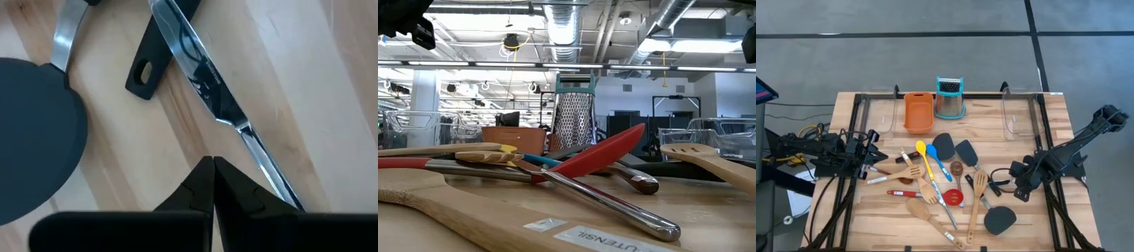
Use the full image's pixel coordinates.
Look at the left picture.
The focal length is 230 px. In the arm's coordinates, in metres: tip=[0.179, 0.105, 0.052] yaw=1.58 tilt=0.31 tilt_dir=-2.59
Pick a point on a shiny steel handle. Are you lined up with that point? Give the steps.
Shiny steel handle: at (268, 163)
Going straight down, the gripper lands at: (220, 142)
Offset right in the picture ~ 0.037 m
Offset up in the picture ~ -0.015 m
Picture right, in the arm's axes = (cos(yaw), sin(yaw)) = (cos(1.58), sin(1.58)) = (-0.009, 1.000)
Picture up, in the arm's axes = (-sin(yaw), cos(yaw)) = (-1.000, -0.009)
Move = offset right * picture right + offset up * picture up = 0.037 * (-0.009, 1.000) + (-0.015) * (-1.000, -0.009) = (0.015, 0.037) m
Goal = tip + move = (0.179, 0.105) + (0.015, 0.037) = (0.194, 0.142) m
Length of the move = sqrt(0.015**2 + 0.037**2) = 0.040 m
Lined up (within 0.02 m)? 0.040 >= 0.02, so no
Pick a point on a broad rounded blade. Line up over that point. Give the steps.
Broad rounded blade: at (16, 140)
Going straight down, the gripper lands at: (220, 142)
Offset right in the picture ~ -0.138 m
Offset up in the picture ~ 0.004 m
Picture right, in the arm's axes = (cos(yaw), sin(yaw)) = (cos(1.58), sin(1.58)) = (-0.009, 1.000)
Picture up, in the arm's axes = (-sin(yaw), cos(yaw)) = (-1.000, -0.009)
Move = offset right * picture right + offset up * picture up = -0.138 * (-0.009, 1.000) + 0.004 * (-1.000, -0.009) = (-0.003, -0.138) m
Goal = tip + move = (0.179, 0.105) + (-0.003, -0.138) = (0.176, -0.033) m
Length of the move = sqrt((-0.003)**2 + (-0.138)**2) = 0.138 m
Lined up to begin with (within 0.02 m)? 0.138 >= 0.02, so no
